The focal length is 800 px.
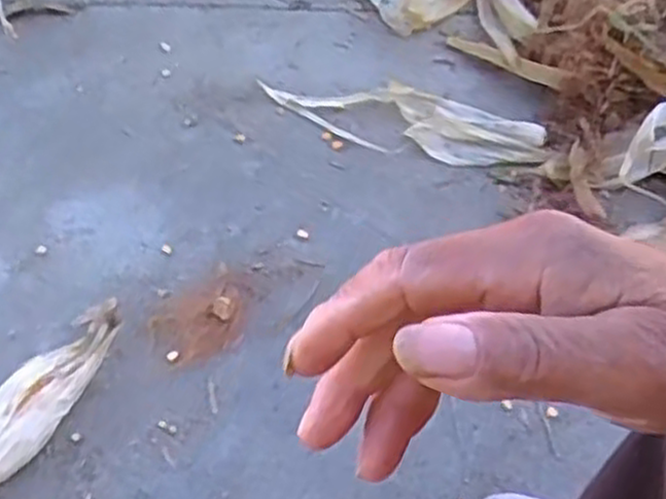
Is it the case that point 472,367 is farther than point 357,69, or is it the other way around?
point 357,69

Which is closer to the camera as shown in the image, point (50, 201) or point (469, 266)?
point (469, 266)

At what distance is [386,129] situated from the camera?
95.1 cm

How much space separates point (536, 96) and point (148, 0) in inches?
20.86

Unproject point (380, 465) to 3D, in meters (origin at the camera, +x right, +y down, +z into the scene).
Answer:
(0.015, 0.070, 0.258)

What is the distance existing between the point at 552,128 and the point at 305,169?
0.947 feet

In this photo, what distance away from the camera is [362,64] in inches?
40.61

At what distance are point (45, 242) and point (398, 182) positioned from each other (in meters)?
0.397

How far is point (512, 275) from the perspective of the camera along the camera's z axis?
0.221 meters

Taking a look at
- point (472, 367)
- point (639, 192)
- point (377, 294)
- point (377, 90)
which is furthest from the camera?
point (377, 90)

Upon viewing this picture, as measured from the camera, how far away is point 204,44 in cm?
102.5

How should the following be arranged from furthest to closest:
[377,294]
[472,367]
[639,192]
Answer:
[639,192], [377,294], [472,367]

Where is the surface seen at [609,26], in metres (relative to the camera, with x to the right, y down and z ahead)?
(0.312, -0.252, 0.906)

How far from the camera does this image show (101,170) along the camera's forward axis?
91.3 centimetres

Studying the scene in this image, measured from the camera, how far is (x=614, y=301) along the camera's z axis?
8.51 inches

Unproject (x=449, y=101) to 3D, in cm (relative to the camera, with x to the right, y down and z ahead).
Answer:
(14.3, -18.2, 98.3)

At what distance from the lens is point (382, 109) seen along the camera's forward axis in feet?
3.167

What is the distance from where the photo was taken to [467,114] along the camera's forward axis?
95.6cm

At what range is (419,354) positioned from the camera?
0.670 ft

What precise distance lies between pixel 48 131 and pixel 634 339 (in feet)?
2.813

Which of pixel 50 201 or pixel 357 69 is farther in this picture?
pixel 357 69

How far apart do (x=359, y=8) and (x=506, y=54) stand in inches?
8.61

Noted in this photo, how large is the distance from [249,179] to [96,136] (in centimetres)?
19.2
